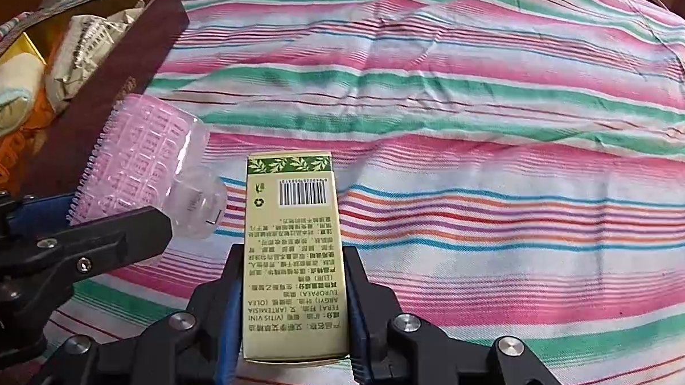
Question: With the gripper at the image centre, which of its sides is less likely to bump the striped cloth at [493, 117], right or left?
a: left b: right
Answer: a

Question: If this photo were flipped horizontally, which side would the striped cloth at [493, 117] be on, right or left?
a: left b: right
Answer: a

